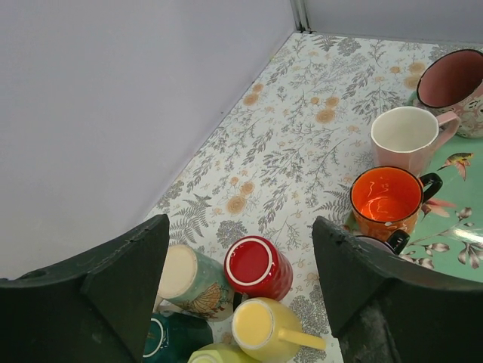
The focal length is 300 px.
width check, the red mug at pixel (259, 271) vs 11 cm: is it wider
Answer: no
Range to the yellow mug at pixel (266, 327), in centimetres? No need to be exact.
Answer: 35 cm
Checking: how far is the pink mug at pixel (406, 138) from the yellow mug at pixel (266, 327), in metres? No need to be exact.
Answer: 0.33 m
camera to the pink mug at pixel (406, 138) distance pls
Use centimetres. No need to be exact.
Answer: 43 cm
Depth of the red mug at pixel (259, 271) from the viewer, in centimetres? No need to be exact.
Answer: 40 cm
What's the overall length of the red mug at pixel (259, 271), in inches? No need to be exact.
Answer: 4 in
